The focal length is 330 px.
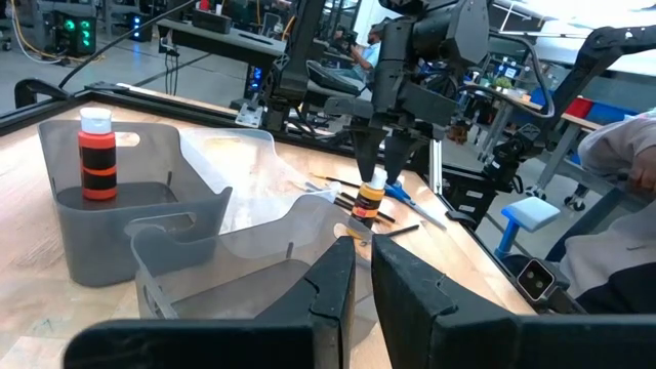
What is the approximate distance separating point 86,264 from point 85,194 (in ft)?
0.48

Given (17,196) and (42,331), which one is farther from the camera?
(17,196)

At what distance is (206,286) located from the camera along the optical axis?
326mm

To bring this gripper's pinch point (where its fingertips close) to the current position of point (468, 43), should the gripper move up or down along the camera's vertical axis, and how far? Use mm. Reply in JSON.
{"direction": "up", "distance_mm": 174}

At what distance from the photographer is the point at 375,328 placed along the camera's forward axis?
0.34 metres

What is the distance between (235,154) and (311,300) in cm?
51.8

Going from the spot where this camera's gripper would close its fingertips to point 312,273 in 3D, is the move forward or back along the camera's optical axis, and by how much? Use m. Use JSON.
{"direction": "back", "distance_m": 0.032}

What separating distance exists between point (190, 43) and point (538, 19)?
13.257 feet

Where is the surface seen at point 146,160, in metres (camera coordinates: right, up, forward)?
(-0.247, 0.040, 0.443)

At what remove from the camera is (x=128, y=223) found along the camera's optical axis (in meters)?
0.27

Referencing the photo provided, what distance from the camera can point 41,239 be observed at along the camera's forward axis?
32.6 centimetres

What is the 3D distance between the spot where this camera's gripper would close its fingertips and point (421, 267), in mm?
32

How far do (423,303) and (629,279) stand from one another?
0.59 m

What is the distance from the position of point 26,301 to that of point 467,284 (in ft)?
1.58

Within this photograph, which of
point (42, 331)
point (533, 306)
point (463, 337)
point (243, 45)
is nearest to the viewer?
point (463, 337)

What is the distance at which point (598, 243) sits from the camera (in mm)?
527

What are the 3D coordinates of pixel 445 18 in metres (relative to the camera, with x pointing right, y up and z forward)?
(0.120, 0.179, 0.344)

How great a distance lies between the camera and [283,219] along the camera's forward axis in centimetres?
36.6

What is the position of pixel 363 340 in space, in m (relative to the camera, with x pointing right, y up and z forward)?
(0.032, -0.148, 0.326)

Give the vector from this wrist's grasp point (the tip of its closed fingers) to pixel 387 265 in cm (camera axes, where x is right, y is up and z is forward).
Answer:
(0.4, 0.0, -2.5)

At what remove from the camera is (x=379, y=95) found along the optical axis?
0.39 m

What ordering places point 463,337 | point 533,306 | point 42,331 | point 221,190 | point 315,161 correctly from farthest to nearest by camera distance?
point 315,161, point 533,306, point 221,190, point 42,331, point 463,337

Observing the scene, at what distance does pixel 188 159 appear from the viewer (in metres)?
0.41

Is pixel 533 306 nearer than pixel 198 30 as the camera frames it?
Yes

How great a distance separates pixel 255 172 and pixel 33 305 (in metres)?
0.34

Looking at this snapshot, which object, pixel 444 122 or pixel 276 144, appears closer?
pixel 444 122

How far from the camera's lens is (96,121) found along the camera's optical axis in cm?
35.2
